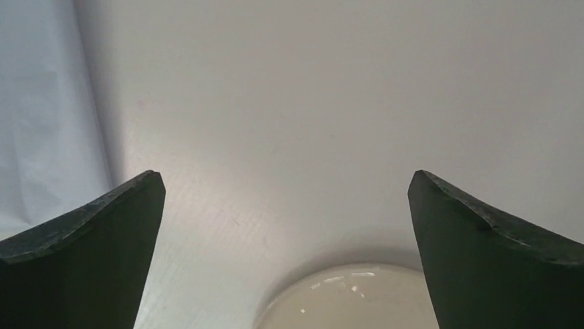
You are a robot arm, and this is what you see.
Forward gap along the approach axis between gripper tips and the plate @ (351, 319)? Tell me briefly.
Roughly 19 millimetres ahead of the tips.
left or right for the plate
Tell me briefly.
Should be right.
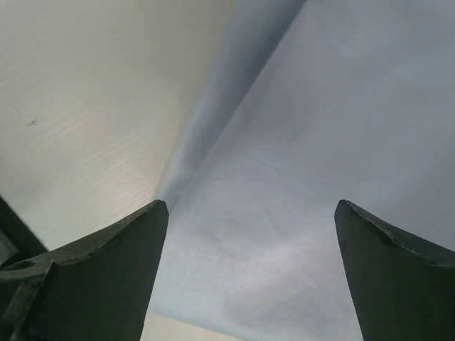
Forward gap along the approach axis between gripper tips and the cloth @ (391, 117)? Tell me briefly.
Roughly 87 millimetres ahead of the tips.
left or right for the cloth @ (391, 117)
Tell me briefly.
Should be right.
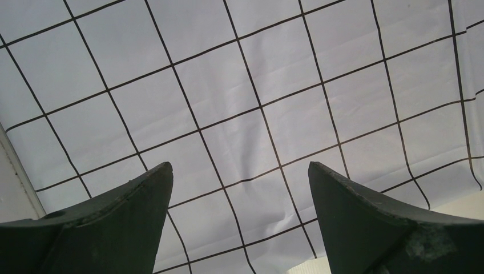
Forward gap along the approach axis between gripper tips and the cloth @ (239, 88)? Tell me briefly.
Roughly 154 millimetres ahead of the tips.
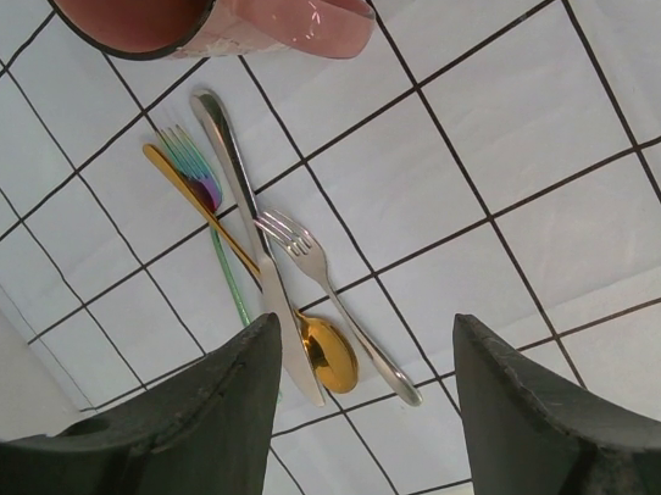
Forward gap along the approach axis between gripper tips and the knife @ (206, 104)? Tell me briefly.
Roughly 198 millimetres ahead of the tips.
